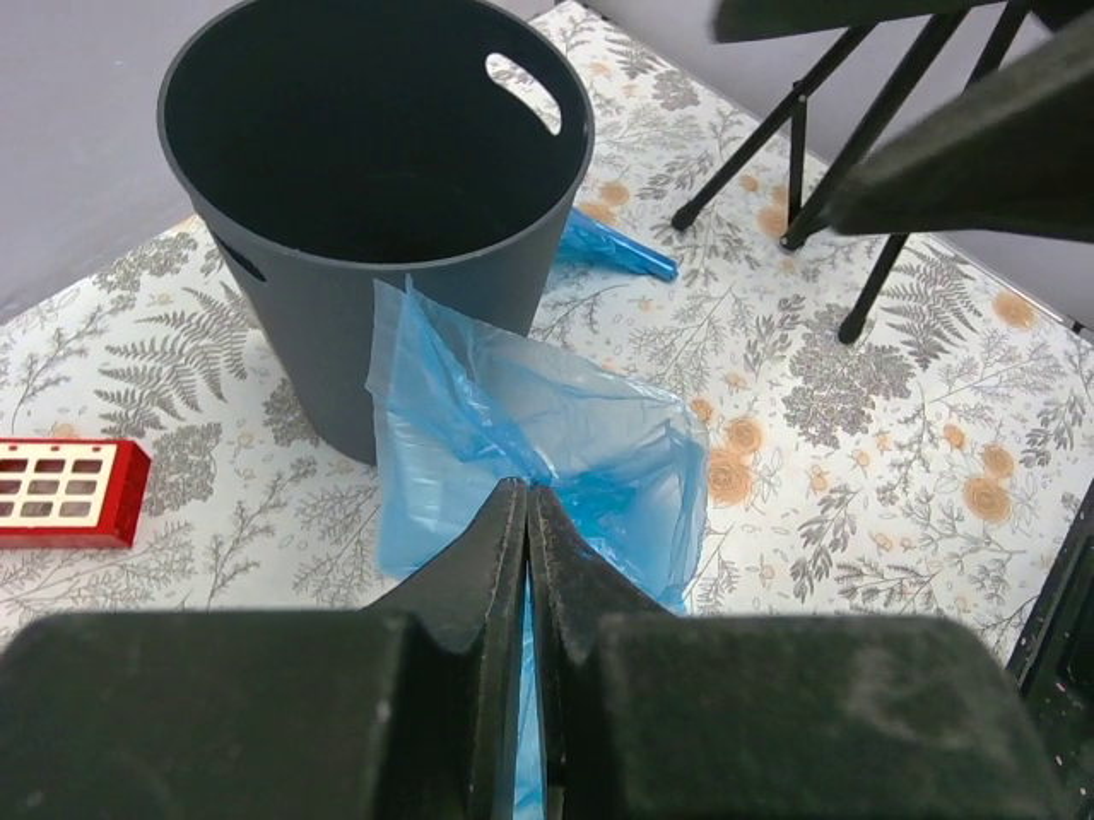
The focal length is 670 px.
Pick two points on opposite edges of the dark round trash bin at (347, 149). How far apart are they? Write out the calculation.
Physical size ≈ 18.7 cm
Edge pixels: (233, 273), (580, 85)
Size in the image = √((580 − 233)² + (273 − 85)²) = 395 px
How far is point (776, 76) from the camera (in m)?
0.706
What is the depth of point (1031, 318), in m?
0.631
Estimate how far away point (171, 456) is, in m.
0.462
